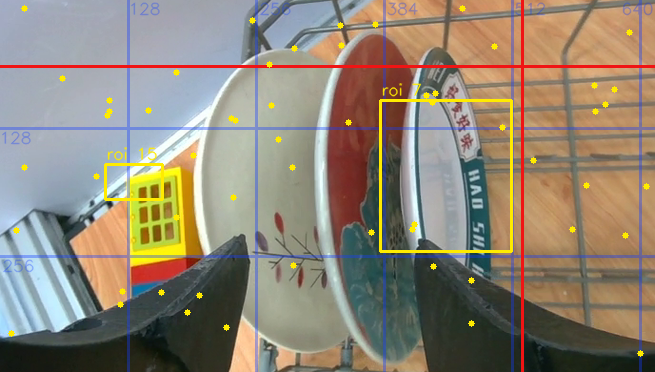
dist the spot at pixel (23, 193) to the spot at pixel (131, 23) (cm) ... 24.9
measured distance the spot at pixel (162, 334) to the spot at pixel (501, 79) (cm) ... 42.4
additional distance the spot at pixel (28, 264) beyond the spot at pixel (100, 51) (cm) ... 10.3
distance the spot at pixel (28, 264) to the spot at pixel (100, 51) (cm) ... 28.2
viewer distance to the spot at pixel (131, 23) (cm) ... 38.1
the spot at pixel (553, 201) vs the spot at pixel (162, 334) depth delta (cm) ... 30.8
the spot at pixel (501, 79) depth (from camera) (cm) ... 41.8
